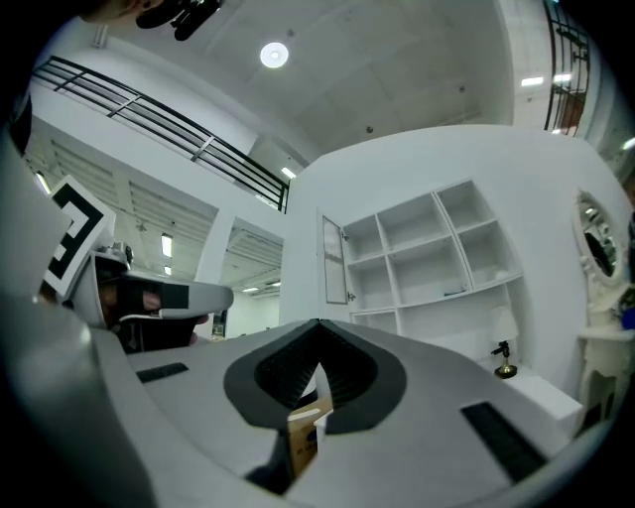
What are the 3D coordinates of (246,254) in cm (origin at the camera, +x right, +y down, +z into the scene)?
(-166.8, 15.7, 318.7)

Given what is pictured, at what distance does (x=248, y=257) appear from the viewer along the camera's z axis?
3343mm

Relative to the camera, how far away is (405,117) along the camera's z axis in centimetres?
321.4

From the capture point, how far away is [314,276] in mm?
1573

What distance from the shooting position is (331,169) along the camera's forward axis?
6.793 ft

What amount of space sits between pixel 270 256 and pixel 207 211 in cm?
191.6

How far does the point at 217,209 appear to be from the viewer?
5.165ft

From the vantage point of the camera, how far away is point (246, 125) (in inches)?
111.31

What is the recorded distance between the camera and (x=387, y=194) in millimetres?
1325

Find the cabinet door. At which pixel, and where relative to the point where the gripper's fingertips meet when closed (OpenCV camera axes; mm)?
[332, 261], offset (84, 32, 804)

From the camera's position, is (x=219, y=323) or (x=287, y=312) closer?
(x=287, y=312)

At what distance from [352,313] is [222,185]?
6.743 feet

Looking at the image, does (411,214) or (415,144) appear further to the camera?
(415,144)

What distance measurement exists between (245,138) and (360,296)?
12.621ft

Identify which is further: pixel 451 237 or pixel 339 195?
pixel 339 195

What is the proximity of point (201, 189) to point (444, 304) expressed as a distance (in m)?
2.508

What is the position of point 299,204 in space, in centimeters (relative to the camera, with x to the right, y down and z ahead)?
(-33.2, -67.1, 229.1)

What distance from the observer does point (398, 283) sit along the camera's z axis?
97.6 cm
